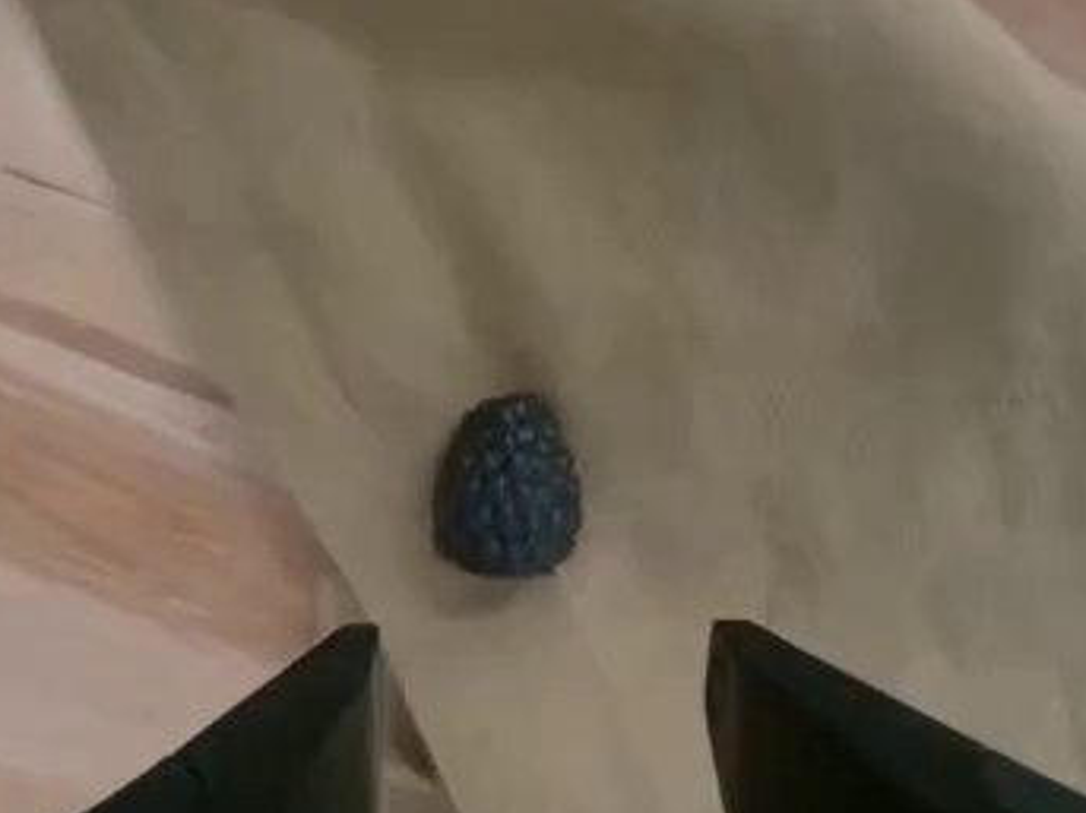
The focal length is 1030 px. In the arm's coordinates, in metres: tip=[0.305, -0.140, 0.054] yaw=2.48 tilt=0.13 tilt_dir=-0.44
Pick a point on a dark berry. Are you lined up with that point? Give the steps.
Dark berry: pixel (508, 488)
Where the gripper would land: (572, 497)
Error right in the image ≈ -0.010 m
Error up in the image ≈ 0.001 m
Image right, in the arm's axes = (cos(yaw), sin(yaw)) = (cos(2.48), sin(2.48)) = (-0.789, 0.614)
Image up, in the arm's axes = (-sin(yaw), cos(yaw)) = (-0.614, -0.789)
Move = error right * image right + error up * image up = -0.010 * (-0.789, 0.614) + 0.001 * (-0.614, -0.789) = (0.007, -0.007) m
Goal = tip + move = (0.305, -0.140) + (0.007, -0.007) = (0.312, -0.147) m
Length of the move = sqrt(0.007^2 + (-0.007)^2) = 0.010 m
Lined up (within 0.02 m)? 0.010 < 0.02, so yes
